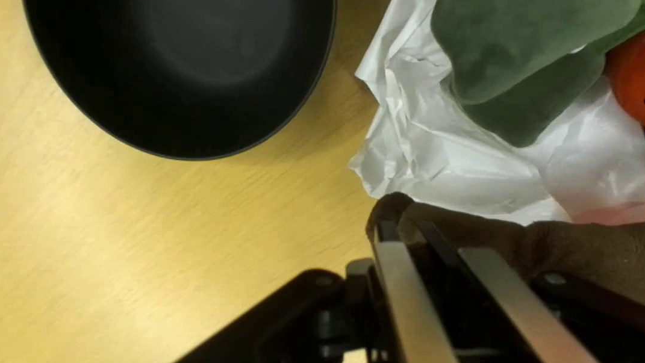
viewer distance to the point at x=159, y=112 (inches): 11.6
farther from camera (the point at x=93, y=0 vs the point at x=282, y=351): point at x=93, y=0
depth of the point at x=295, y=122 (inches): 12.4
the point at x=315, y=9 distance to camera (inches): 10.3
